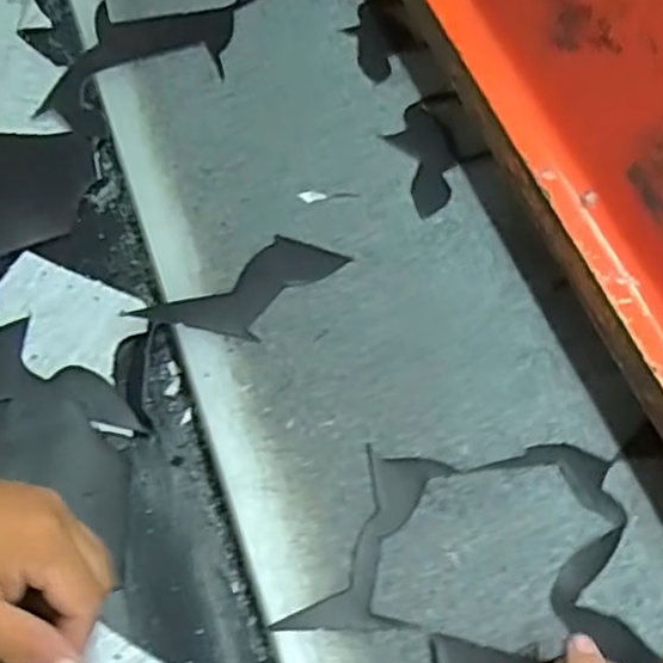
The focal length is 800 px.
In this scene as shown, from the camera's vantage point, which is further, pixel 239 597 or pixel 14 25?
pixel 14 25

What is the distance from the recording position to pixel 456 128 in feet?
1.96

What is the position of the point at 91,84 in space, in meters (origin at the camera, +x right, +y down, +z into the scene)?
(-0.178, -0.182, 0.590)

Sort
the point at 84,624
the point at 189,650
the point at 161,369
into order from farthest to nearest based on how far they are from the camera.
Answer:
the point at 161,369
the point at 189,650
the point at 84,624

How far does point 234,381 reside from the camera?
0.49 m

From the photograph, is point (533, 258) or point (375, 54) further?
point (375, 54)

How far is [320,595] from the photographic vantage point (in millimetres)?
430

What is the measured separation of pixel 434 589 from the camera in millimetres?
440

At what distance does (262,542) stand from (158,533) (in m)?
0.07

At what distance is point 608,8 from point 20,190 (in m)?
0.39

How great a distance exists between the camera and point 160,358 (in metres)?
0.52

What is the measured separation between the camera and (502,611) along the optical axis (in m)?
0.44

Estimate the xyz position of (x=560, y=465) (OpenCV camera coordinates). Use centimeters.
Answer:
(13.5, 8.1, 48.5)

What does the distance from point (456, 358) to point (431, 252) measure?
0.265ft

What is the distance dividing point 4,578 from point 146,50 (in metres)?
0.43

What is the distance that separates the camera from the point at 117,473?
48.1cm

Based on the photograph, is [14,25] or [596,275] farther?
[14,25]

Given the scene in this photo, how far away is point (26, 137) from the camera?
58.0 cm

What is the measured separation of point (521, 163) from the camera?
0.51m

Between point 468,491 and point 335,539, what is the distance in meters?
0.08

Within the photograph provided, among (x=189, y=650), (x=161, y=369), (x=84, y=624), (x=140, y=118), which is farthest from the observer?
(x=140, y=118)

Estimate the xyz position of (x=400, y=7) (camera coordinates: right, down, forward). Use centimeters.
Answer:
(5.0, -24.1, 62.8)

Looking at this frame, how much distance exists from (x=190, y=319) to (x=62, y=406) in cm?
9.7
